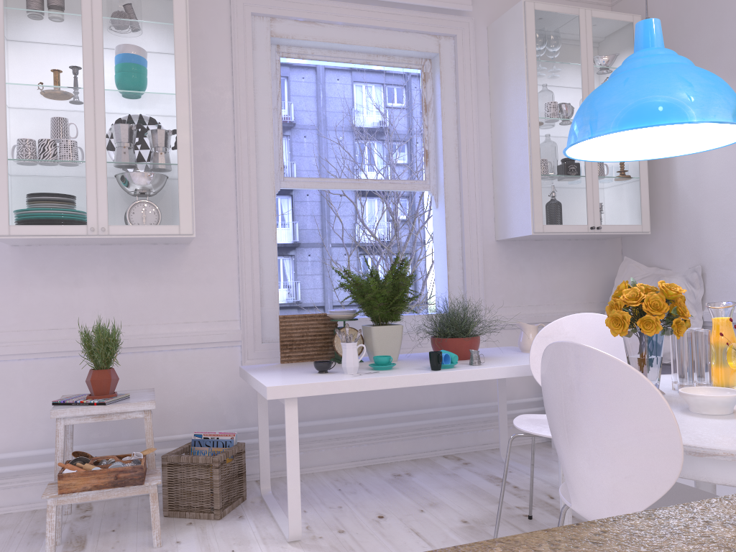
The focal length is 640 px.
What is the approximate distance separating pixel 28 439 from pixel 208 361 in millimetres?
894

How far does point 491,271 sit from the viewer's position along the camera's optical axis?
3.87 meters

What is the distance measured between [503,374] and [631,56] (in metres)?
1.33

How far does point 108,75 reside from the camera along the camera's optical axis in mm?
2810

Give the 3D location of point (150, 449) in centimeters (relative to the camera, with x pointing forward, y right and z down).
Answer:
(259, -88, 71)

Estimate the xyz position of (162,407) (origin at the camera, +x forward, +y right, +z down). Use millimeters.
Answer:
(3220, -1040, 666)

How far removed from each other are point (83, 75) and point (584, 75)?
264 centimetres

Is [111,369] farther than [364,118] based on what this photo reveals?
No

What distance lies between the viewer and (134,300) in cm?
319

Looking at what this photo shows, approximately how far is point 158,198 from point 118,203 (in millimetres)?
171

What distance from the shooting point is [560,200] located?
3576 mm

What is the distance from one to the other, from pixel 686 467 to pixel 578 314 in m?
1.28

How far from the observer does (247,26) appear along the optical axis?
3419 mm

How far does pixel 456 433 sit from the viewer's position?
374 cm

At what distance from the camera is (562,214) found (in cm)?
358

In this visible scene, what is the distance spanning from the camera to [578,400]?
4.53ft

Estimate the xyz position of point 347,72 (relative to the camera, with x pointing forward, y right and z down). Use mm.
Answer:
(3753, -121, -1196)

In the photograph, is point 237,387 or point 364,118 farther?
point 364,118

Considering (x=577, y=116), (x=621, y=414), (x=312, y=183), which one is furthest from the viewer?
(x=312, y=183)

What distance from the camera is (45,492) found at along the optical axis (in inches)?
93.6

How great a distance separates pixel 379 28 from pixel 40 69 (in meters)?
1.85

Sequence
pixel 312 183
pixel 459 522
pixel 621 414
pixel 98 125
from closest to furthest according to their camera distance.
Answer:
pixel 621 414, pixel 459 522, pixel 98 125, pixel 312 183

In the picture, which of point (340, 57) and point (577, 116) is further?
point (340, 57)
